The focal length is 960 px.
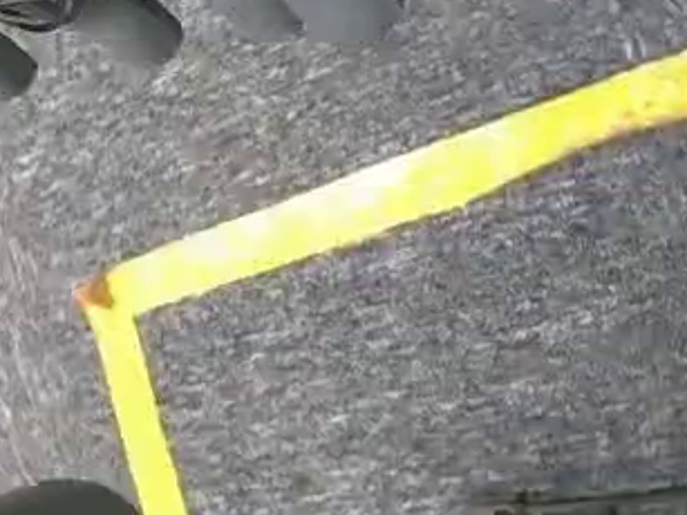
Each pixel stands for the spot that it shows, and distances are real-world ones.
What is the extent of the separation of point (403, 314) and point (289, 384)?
0.333 ft

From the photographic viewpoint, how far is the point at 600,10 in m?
0.602

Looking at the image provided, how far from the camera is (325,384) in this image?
687 mm

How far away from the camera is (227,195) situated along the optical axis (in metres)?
0.712

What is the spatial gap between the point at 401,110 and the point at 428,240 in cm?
8.8

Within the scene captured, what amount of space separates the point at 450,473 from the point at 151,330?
25.2 centimetres

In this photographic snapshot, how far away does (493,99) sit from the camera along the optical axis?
2.063 feet

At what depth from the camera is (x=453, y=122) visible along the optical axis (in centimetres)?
64.0

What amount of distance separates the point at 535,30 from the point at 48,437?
1.649 feet

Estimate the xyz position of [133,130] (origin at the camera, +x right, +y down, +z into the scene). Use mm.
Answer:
(-167, -100, 745)

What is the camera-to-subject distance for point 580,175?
0.611m

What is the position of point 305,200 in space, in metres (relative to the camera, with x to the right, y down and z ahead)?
(-0.029, -0.040, 0.685)

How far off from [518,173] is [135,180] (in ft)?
0.964

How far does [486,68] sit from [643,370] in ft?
0.669

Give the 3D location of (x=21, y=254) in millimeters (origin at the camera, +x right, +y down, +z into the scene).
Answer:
(-279, -3, 799)

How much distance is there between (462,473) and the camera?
0.650 m

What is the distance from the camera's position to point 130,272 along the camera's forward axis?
0.750 meters

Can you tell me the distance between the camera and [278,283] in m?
0.697
